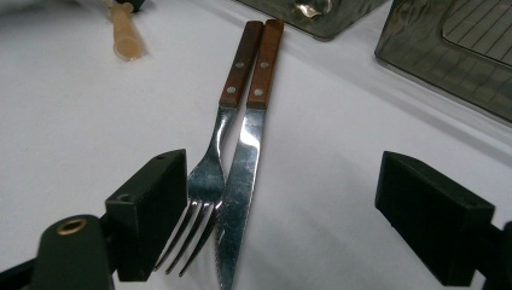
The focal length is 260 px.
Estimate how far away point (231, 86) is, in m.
0.176
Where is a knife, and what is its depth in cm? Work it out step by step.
Pixel: (237, 197)
Edges: (236, 151), (258, 156)
Size in the image = √((258 - 236)² + (156 - 151)²) = 23 px
True size ≈ 1.3 cm
Depth = focal length × true size / size in the image = 260 × 1.3 / 23 = 14.7 cm
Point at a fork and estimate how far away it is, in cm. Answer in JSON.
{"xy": [207, 178], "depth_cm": 14.2}
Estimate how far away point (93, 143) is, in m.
0.165
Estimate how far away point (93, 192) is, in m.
0.143
